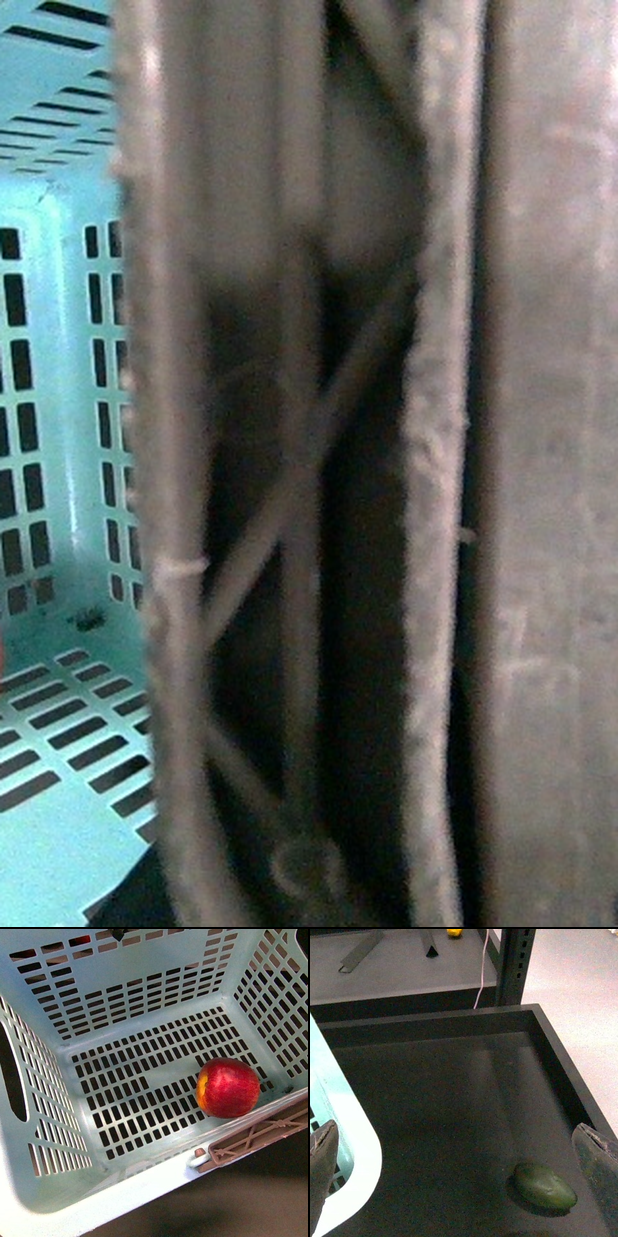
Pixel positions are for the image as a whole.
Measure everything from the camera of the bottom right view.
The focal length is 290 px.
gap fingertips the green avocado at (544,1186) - 0.402 meters
